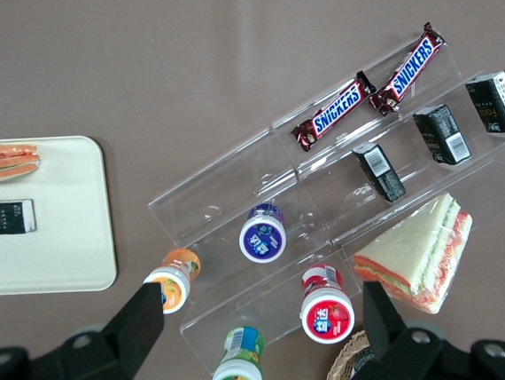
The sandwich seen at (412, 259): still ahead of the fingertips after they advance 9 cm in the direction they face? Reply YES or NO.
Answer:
YES
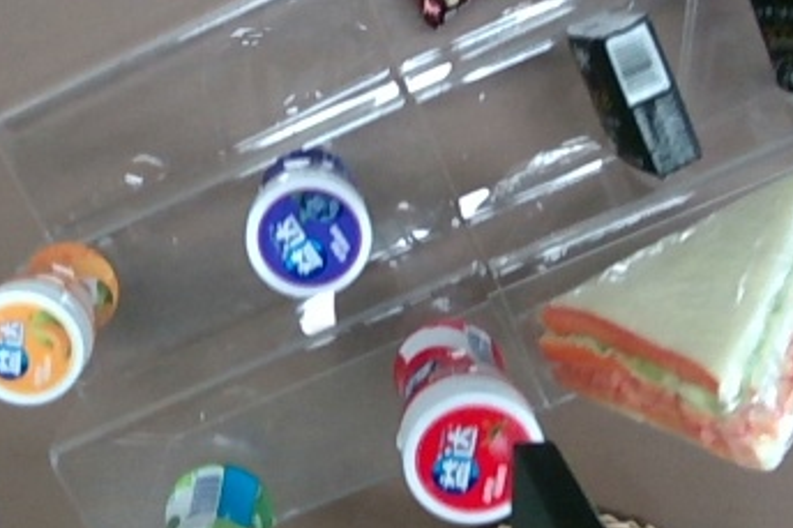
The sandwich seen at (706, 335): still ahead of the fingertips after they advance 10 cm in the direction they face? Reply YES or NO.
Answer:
YES
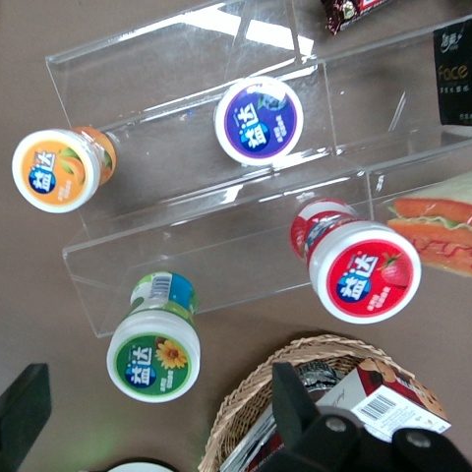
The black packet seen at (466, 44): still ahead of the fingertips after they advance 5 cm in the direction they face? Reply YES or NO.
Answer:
YES
